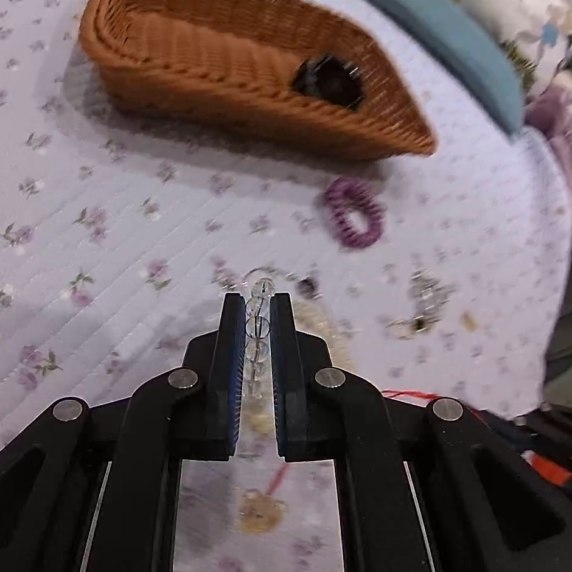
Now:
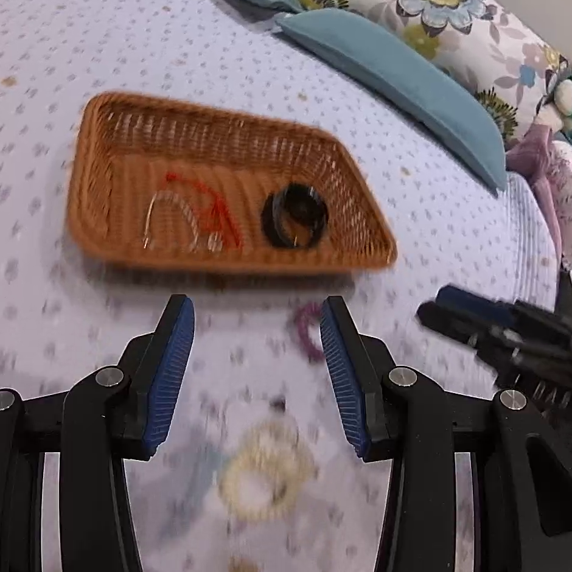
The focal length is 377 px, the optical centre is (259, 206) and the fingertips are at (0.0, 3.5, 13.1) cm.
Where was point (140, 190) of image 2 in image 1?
[161, 39]
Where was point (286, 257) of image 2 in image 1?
[326, 109]
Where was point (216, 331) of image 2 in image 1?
[236, 194]
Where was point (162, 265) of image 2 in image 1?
[184, 97]
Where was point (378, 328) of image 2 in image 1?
[412, 224]
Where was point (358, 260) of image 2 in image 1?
[397, 138]
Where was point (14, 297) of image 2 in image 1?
out of view
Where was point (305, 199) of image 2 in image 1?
[338, 76]
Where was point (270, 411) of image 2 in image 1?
[298, 296]
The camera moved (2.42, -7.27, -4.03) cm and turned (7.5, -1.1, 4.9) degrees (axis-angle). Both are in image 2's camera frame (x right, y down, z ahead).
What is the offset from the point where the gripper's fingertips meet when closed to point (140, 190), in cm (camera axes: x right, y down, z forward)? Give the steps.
Same point in image 1: (161, 39)
Lens distortion: too large to triangulate
Depth ≈ 33.3 cm
Right of the camera ≈ -11.0 cm
Down from the camera ≈ -1.5 cm
From the fingertips = (right, down, depth) − fingertips = (-11.0, -1.5, 33.3) − (0.0, 3.5, 13.1) = (-11.0, -5.0, 20.2) cm
If I closed now, would that point be between the fingertips? no
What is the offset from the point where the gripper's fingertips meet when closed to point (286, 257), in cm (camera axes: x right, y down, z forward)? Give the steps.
Same point in image 1: (326, 109)
Lens distortion: small
Corrected for the turn = (326, 109) rotated by (-7.5, 1.1, -4.9) degrees = (325, 154)
Disparity in y = 154 − 257 = -103 px
Pixels from centre = 154 − 206 = -52 px
Depth = (focal length × move down − pixels from centre × move ahead) ÷ disparity = (377 × (-7.27) − (-52) × (-4.03)) ÷ (-103) = (-2740.79 − 209.56) ÷ (-103) = -2950.35 ÷ (-103) = 28.6 cm
Right of the camera = (x − centre x) × depth ÷ focal length = (286 − 259) × 28.6 ÷ 377 = 2.0 cm
Down from the camera = (y − centre y) × depth ÷ focal length = (257 − 206) × 28.6 ÷ 377 = 3.9 cm
From the fingertips = (right, down, depth) − fingertips = (2.0, 3.9, 28.6) − (0.0, 3.5, 13.1) = (2.0, 0.4, 15.5) cm
If I closed now, would that point be between the fingertips? no
